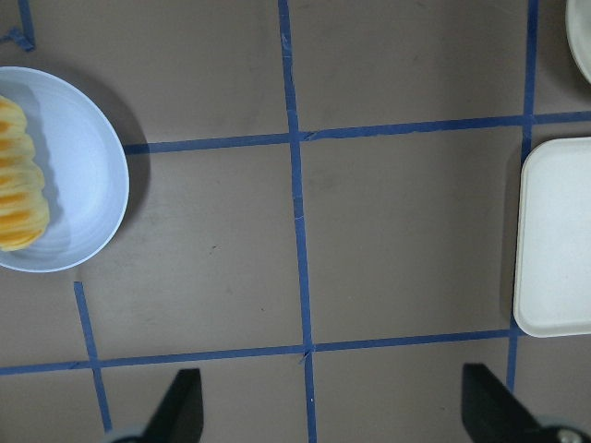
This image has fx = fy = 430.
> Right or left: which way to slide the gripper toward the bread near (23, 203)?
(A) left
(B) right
A
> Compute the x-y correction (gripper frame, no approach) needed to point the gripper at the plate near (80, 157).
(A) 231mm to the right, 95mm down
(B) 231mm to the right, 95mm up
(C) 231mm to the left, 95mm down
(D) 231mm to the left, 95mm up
D
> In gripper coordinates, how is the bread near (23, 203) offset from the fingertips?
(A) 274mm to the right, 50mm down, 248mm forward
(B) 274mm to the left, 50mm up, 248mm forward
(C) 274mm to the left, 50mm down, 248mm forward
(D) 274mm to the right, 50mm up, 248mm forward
B
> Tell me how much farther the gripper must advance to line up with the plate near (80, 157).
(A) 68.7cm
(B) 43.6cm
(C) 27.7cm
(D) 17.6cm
C
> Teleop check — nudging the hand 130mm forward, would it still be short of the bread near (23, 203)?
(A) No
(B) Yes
B
